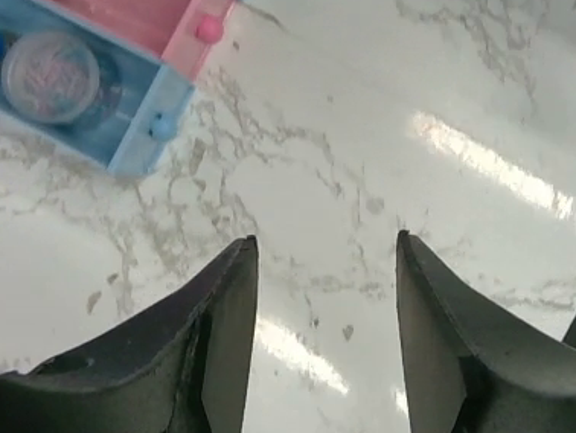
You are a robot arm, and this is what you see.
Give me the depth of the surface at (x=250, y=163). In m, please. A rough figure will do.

The surface at (x=250, y=163) sits about 0.44 m away.

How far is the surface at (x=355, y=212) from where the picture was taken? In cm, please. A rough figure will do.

Around 43 cm.

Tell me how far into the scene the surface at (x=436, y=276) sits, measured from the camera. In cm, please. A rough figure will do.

The camera is 11 cm from the surface at (x=436, y=276).

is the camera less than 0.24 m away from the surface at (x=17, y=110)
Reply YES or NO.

NO

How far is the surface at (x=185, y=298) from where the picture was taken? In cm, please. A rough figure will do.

Depth: 11 cm.

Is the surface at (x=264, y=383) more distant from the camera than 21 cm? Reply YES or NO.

YES

